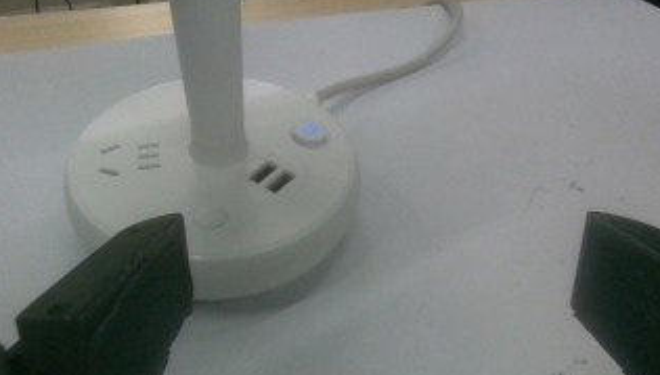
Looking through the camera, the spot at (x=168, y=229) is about 86 millimeters away.
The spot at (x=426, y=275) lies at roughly 190 millimeters from the camera.
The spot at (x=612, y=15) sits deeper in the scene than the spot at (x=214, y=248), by 286 millimeters.
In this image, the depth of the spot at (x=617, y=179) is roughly 252 millimeters.
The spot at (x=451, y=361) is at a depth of 163 millimeters.
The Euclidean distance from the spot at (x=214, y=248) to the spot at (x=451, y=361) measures 94 millimeters.
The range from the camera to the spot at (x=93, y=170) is 171 millimeters.
